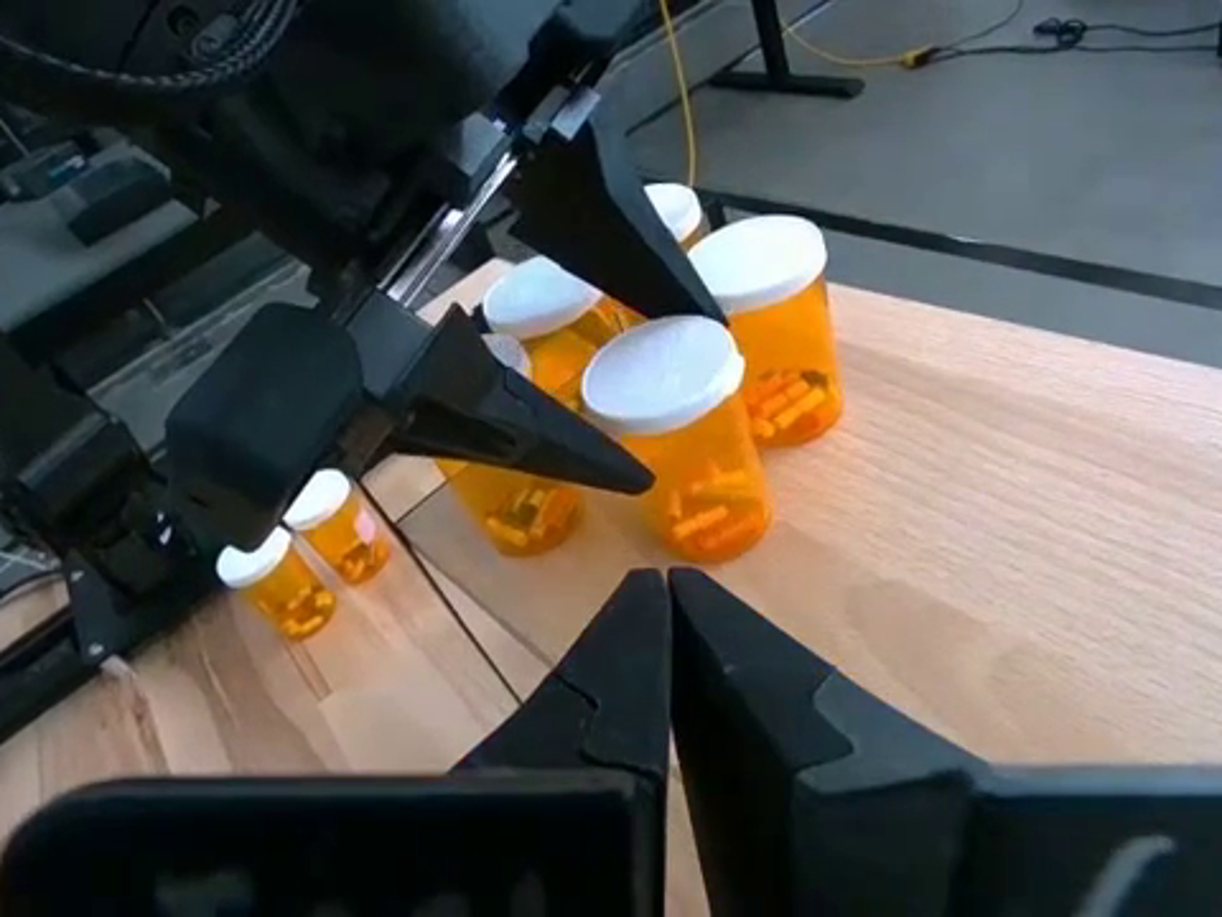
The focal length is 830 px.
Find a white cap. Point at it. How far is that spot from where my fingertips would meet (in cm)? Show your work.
Where the fingertips would meet: at (676, 598), depth ≈ 10.9 cm
White cap: at (668, 370), depth ≈ 23.4 cm
Ahead = object depth − fingertip depth = 23.4 − 10.9 = 12.5 cm
Right of the fingertips ≈ 1.0 cm
Down from the fingertips ≈ -4.3 cm
Total distance = √(ahead² + right² + down²) = √(12.5² + 1.0² + (-4.3)²) = 13.3 cm
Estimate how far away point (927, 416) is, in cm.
26.4
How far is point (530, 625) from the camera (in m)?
0.264
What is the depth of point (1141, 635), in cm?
19.1
